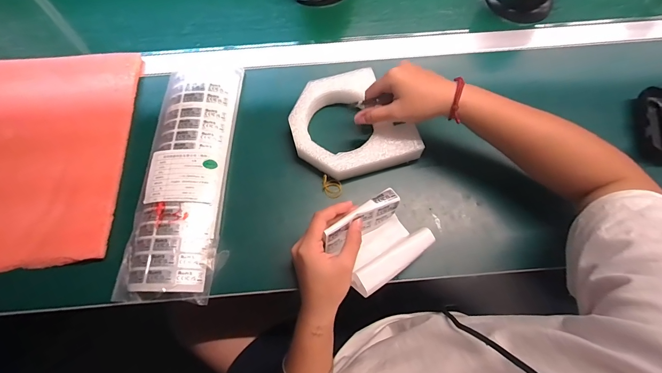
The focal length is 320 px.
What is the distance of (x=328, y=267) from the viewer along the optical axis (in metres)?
0.347

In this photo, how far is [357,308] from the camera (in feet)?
2.036

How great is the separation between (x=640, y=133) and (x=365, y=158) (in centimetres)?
39.9

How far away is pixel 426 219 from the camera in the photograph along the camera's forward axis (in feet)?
1.404

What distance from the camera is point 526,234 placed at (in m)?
0.448

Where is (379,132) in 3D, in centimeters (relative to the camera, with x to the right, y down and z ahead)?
(6.6, -7.3, 43.5)

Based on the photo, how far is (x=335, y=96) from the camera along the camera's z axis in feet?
1.529

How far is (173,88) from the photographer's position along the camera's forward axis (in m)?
0.480

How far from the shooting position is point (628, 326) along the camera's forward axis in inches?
8.32

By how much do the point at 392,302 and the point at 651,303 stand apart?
0.433 m

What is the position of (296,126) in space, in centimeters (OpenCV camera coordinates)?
(-4.7, -8.2, 43.5)

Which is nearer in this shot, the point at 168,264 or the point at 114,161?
the point at 168,264

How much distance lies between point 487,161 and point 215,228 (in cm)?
38.9

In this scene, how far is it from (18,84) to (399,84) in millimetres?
558

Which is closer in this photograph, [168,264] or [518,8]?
[168,264]

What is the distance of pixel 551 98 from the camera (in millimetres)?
581

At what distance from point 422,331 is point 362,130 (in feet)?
0.929

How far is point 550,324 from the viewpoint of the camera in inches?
11.29

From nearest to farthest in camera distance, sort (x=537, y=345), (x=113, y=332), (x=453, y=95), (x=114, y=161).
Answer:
(x=537, y=345)
(x=453, y=95)
(x=114, y=161)
(x=113, y=332)

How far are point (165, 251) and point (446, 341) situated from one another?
33.6cm

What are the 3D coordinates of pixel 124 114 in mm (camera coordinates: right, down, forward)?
(-309, -107, 477)

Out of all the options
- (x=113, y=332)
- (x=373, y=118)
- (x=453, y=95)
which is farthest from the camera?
(x=113, y=332)

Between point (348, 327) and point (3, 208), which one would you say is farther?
point (348, 327)
